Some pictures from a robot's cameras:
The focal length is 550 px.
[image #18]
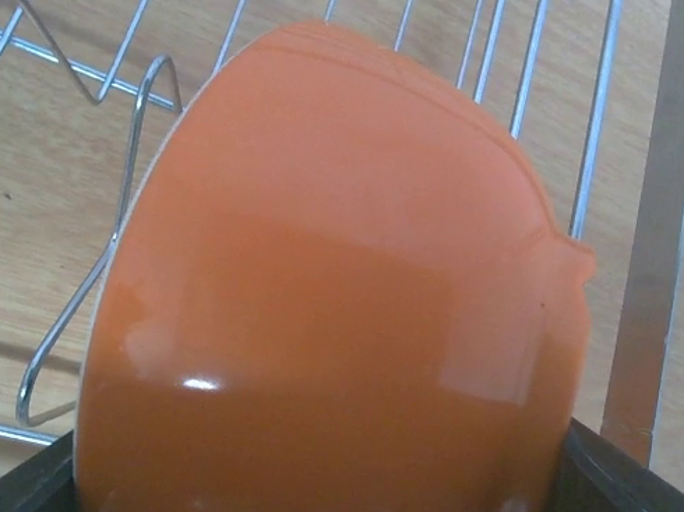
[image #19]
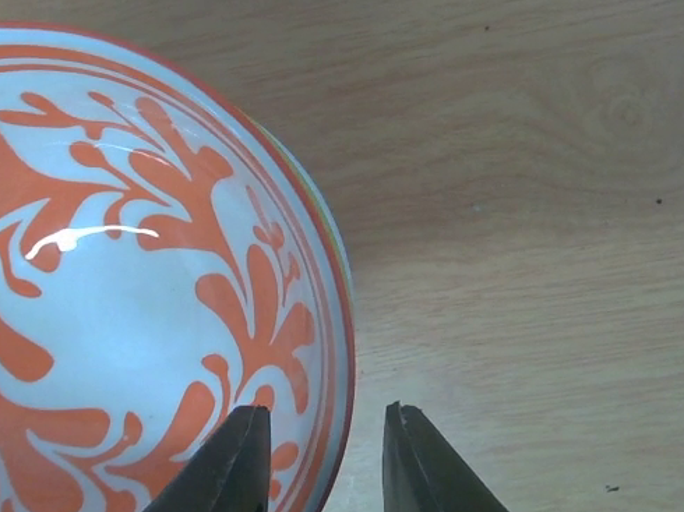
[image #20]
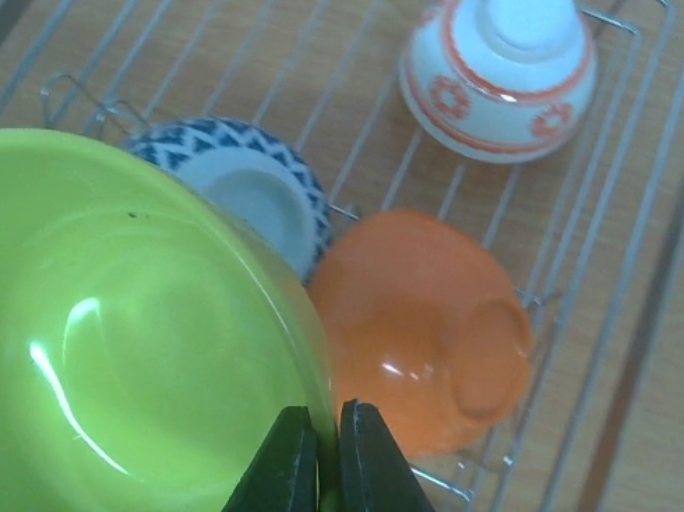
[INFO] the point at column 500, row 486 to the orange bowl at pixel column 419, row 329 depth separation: 91 mm
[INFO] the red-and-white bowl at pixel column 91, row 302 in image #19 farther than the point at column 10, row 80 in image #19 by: 34 mm
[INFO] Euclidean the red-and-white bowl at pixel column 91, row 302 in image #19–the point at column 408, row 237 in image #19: 92 mm
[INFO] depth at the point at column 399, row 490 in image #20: 65 mm
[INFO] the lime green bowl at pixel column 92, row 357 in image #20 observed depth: 138 mm
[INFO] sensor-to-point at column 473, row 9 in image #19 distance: 162 mm
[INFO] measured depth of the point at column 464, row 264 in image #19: 170 mm
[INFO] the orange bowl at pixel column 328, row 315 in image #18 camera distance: 67 mm
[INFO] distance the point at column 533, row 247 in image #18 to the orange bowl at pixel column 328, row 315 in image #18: 31 mm
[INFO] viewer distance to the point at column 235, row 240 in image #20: 83 mm
